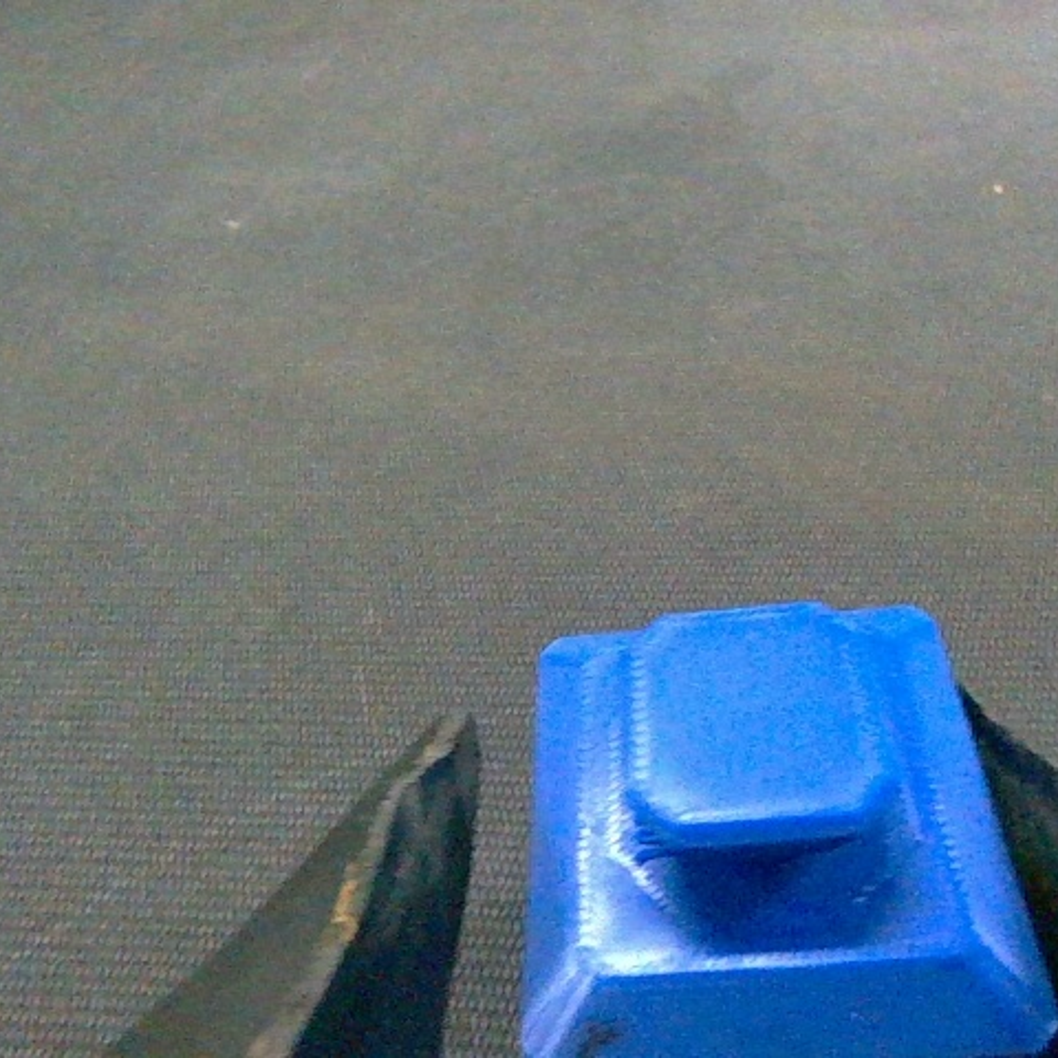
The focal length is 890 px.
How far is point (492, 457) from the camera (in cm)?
23.3
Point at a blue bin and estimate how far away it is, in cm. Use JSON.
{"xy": [774, 871], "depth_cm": 7.4}
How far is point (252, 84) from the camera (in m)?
0.446
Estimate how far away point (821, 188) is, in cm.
33.4
